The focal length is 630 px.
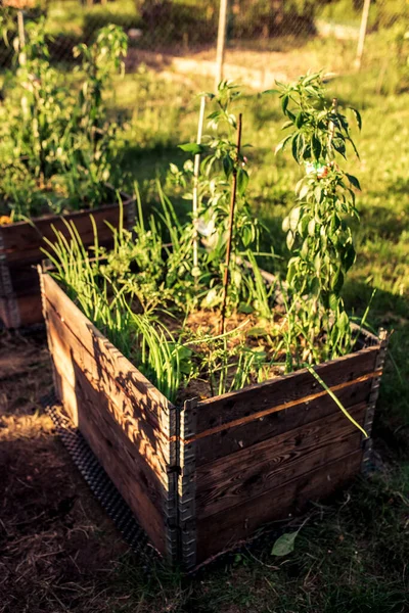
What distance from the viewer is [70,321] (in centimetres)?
282

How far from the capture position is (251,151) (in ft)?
21.9

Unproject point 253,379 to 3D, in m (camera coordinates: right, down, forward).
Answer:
(0.20, 0.30, 2.60)

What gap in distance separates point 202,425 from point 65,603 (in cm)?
87

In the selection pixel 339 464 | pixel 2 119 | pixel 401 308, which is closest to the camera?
pixel 339 464

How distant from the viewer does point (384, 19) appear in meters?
15.9

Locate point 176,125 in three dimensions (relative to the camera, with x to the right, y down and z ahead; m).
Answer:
(-0.34, -2.20, 7.61)

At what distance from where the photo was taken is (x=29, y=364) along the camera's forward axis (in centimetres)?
373

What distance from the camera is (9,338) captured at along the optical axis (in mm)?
3957

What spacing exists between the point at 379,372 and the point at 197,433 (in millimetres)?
876

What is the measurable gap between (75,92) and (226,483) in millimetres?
8641

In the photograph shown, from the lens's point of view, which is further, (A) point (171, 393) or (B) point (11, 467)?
(B) point (11, 467)

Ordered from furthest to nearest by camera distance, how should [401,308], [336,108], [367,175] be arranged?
[367,175]
[401,308]
[336,108]

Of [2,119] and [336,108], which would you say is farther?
[2,119]

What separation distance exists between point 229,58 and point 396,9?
191 inches

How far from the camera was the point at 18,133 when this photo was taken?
4.48 m

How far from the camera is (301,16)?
55.6ft

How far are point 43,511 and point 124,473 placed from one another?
1.39 feet

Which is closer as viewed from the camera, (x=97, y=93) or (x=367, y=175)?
(x=97, y=93)

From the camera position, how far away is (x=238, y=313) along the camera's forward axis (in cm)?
312

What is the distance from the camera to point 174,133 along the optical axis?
718cm

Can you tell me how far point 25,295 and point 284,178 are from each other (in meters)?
2.77

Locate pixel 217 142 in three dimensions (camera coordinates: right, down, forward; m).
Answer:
(0.05, -0.68, 2.59)
